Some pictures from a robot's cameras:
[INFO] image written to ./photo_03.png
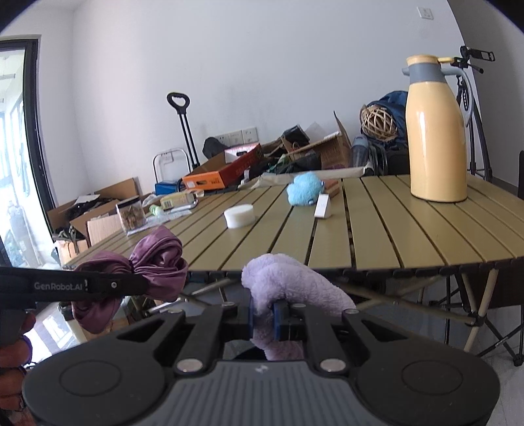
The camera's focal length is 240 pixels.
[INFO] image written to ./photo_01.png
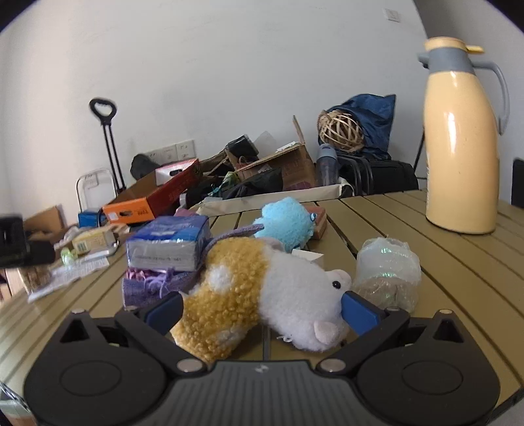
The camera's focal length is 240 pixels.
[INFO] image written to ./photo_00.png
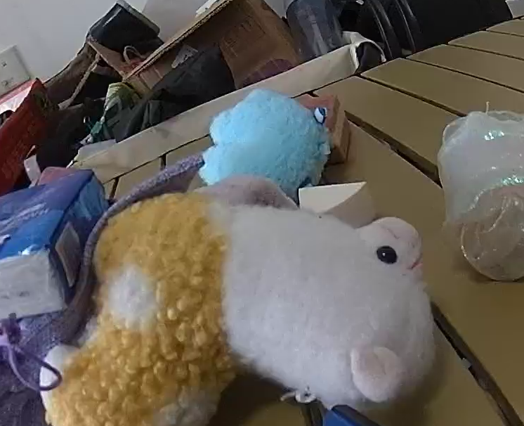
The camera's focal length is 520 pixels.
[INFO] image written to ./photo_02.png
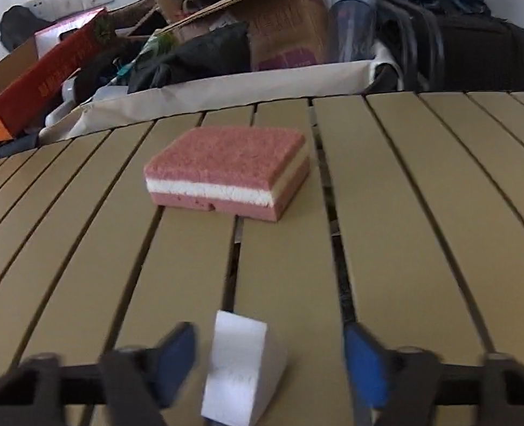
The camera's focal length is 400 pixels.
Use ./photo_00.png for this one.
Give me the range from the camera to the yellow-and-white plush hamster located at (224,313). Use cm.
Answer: 15.6 centimeters
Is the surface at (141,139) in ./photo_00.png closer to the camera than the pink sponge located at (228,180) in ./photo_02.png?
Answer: no
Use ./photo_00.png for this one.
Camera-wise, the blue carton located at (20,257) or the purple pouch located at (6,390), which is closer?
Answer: the blue carton
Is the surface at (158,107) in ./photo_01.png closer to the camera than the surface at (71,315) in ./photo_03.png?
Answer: no
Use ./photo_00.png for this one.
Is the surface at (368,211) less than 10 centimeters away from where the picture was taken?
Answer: no
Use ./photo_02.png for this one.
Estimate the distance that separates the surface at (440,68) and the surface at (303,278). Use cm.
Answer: 32.9 centimeters
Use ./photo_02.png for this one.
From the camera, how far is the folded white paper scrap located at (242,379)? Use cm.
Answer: 13.6 centimeters
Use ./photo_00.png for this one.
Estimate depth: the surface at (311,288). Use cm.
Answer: 14.0 centimeters
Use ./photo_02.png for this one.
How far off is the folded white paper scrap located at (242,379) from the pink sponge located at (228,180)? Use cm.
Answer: 14.3 centimeters
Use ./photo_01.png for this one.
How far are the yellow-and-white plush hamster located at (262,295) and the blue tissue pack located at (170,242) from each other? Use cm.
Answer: 7.2 centimeters
